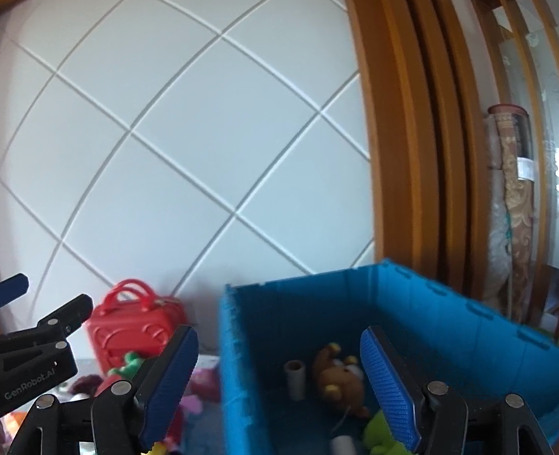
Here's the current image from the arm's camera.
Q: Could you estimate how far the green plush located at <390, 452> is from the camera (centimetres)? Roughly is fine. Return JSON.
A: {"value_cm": 34}
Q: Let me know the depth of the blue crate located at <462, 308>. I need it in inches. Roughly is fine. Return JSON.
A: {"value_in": 16}
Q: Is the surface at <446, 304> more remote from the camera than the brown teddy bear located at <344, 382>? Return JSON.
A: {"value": false}
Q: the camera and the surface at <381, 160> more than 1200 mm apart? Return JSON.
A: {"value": false}
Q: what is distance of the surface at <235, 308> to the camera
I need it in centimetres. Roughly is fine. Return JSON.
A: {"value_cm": 49}
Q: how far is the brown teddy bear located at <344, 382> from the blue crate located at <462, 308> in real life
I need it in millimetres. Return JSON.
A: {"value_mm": 282}
